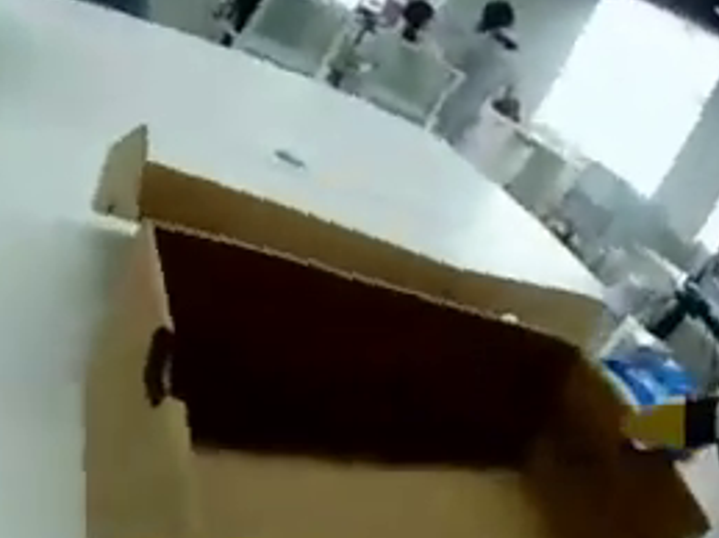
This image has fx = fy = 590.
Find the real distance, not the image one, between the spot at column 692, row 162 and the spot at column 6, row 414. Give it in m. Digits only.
5.22

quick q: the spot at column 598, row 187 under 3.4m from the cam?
Nope

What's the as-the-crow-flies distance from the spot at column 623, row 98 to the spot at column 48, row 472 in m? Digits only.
5.52

